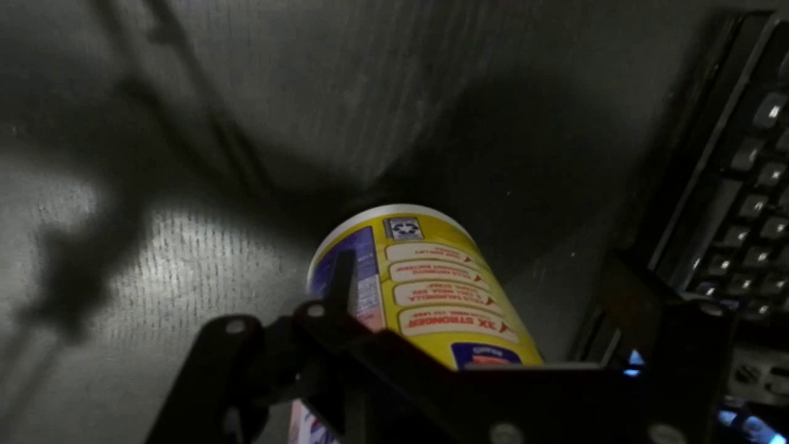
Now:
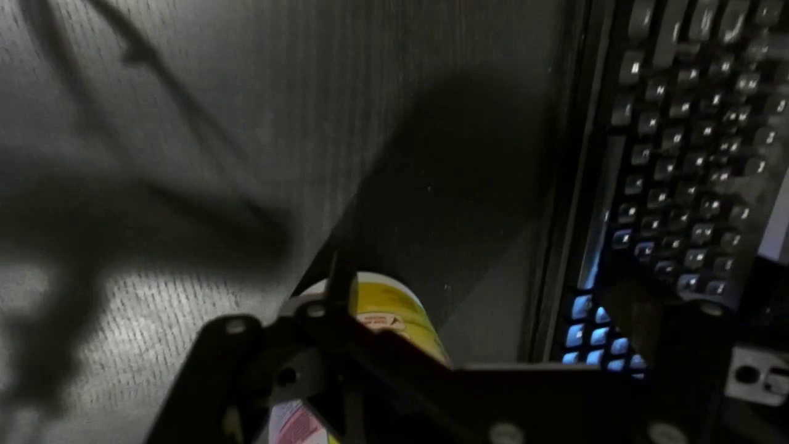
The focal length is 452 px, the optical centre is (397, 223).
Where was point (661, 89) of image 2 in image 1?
out of view
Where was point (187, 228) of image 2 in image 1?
[249, 179]
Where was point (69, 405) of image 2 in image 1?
[89, 334]
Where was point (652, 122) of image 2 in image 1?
[775, 174]
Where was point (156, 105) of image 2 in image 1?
[250, 41]
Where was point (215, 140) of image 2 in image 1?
[301, 93]
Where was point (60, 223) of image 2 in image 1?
[123, 145]
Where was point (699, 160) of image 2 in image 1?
out of view
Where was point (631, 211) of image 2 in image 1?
[724, 264]
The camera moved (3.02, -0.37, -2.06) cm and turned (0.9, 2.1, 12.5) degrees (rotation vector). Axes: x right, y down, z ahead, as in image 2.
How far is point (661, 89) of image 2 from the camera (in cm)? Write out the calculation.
In image 1: out of view, so can't triangulate
Depth by eye ≈ 25.8 cm
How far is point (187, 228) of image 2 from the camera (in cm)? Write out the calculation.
In image 1: (249, 179)
Lens distortion: small
Without the rotation = (249, 179) rotated by (-0.9, -2.1, -12.5) degrees = (225, 221)
Disparity in x = 225 − 187 = 38 px
Pixels from centre = 225 − 397 = -172 px
Depth = (focal length × move right − pixels from centre × move ahead) ÷ disparity = (452 × 3.02 − (-172) × (-2.06)) ÷ 38 = (1365.04 − 354.32) ÷ 38 = 1010.72 ÷ 38 = 26.6 cm
